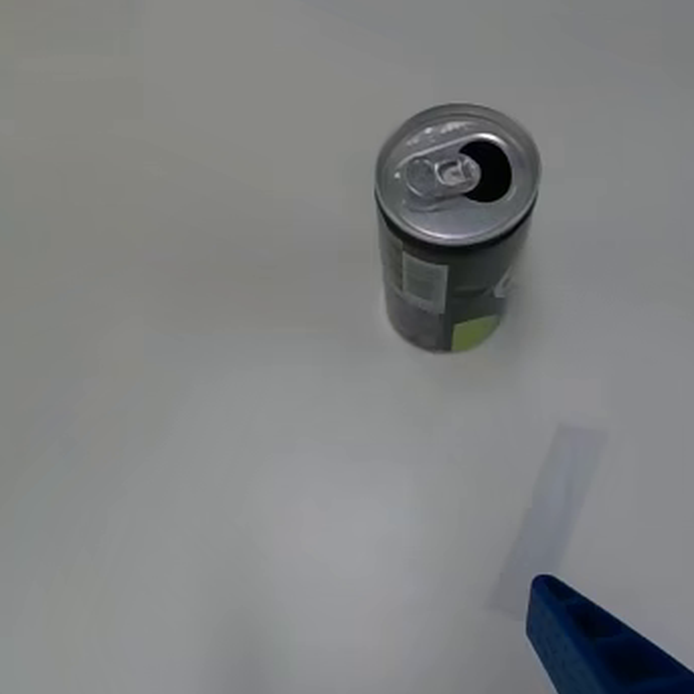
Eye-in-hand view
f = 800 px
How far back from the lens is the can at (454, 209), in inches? 9.9 in
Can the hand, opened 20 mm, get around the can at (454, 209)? No
